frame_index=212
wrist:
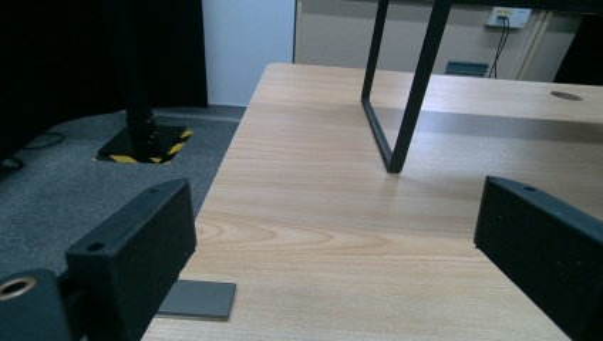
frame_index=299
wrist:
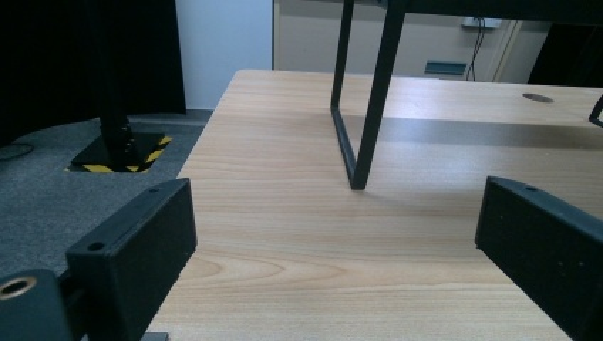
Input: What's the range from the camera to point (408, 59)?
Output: 160.7 centimetres
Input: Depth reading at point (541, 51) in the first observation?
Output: 155.7 centimetres
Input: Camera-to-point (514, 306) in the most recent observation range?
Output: 17.8 centimetres
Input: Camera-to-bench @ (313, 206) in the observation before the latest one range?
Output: 23.4 centimetres
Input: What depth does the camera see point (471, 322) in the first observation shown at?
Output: 16.1 centimetres
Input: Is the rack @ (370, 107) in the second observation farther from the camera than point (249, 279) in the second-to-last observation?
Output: Yes
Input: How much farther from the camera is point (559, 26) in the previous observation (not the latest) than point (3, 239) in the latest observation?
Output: 55.4 centimetres
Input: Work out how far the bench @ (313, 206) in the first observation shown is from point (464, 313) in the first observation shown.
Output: 11.6 centimetres
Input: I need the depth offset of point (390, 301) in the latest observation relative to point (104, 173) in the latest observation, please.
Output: -108.9 centimetres
